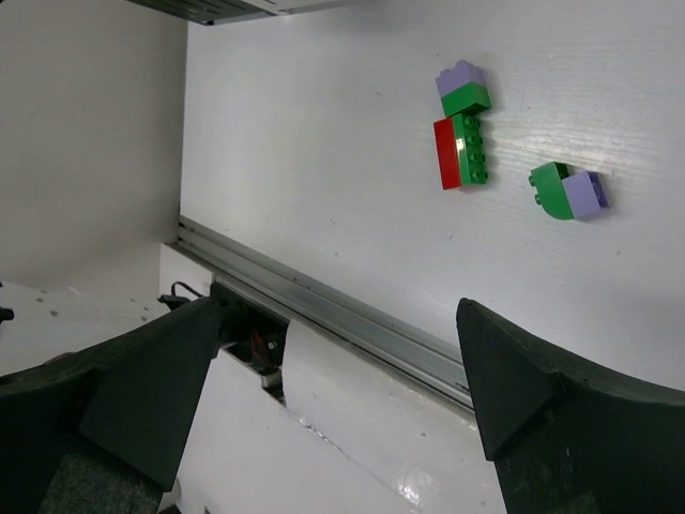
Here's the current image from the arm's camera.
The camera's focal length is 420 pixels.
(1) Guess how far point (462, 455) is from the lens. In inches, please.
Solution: Somewhere near 16.9 in.
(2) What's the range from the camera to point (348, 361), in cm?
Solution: Roughly 52.6 cm.
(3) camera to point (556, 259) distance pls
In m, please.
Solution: Depth: 0.356 m.
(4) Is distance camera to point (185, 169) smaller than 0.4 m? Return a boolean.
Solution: false
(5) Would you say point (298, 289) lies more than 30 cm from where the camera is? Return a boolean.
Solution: true
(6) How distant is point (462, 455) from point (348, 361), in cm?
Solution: Close to 16.9 cm.
